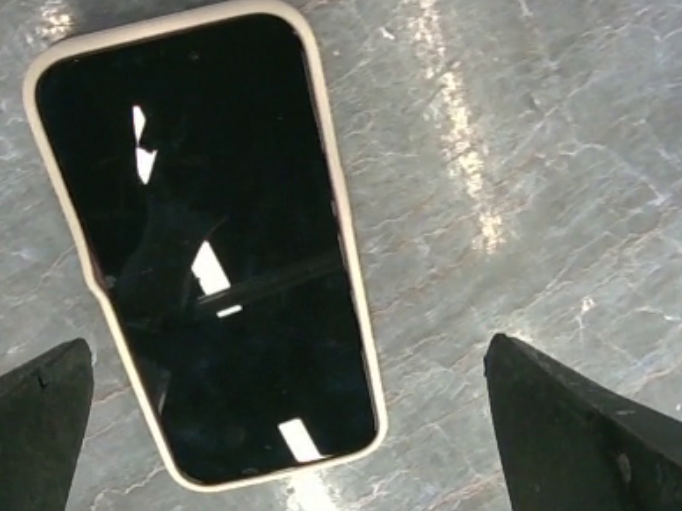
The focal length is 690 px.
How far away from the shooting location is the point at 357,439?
230 millimetres

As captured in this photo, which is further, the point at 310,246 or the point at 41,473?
the point at 310,246

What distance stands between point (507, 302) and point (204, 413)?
0.345 ft

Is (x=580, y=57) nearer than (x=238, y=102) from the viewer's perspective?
No

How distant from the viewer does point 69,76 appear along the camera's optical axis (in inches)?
6.53

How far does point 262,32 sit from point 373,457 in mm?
156

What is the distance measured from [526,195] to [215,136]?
97 mm

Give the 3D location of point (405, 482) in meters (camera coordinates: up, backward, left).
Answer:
(-0.086, -0.260, -0.024)

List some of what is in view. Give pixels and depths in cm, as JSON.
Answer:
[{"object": "phone", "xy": [206, 243], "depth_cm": 19.2}]

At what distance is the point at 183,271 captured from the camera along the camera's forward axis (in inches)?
7.63

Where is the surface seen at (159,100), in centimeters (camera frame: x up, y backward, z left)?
(3.9, -17.2, 4.6)

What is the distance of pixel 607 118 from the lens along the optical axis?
20.9 cm

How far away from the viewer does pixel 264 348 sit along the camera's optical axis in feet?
0.69

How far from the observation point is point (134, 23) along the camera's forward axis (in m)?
0.17

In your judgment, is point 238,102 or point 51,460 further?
point 238,102

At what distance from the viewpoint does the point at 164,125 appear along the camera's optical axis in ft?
0.57

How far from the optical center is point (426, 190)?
0.21 m

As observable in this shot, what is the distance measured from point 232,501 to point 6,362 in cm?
9.6
